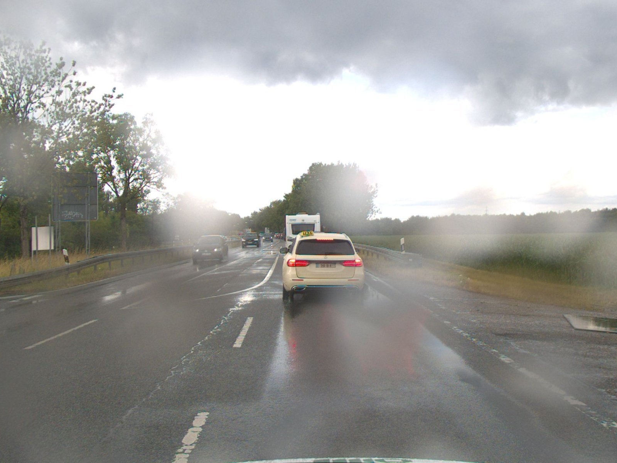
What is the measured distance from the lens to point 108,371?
22.7ft

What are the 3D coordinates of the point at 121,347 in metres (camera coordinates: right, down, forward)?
(-2.51, 1.47, 8.44)

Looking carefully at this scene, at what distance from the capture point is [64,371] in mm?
7129

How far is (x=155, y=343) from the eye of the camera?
8.71 metres

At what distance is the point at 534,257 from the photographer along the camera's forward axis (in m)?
27.5

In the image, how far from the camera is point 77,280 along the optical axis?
21.8 m

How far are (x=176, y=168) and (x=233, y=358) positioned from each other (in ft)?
137

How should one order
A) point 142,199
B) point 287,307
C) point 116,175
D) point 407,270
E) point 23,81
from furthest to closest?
point 142,199 > point 116,175 > point 23,81 > point 407,270 > point 287,307

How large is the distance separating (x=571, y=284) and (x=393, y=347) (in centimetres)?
1591

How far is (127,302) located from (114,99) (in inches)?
933

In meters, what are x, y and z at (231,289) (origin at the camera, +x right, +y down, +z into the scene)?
(-2.10, 1.50, 17.13)

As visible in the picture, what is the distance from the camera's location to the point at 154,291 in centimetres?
1717

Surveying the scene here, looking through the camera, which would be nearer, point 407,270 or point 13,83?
point 407,270

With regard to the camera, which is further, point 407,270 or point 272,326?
point 407,270

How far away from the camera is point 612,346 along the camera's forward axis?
8.62 metres

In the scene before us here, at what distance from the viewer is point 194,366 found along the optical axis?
7058mm

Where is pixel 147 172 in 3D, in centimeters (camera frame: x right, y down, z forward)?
(-1303, -456, 5072)

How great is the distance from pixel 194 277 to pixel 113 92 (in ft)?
57.9

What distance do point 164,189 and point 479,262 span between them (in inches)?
966

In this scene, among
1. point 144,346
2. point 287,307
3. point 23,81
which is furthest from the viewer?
point 23,81

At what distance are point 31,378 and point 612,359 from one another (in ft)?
22.1

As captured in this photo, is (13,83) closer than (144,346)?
No

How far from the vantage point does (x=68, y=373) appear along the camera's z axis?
6.88 metres
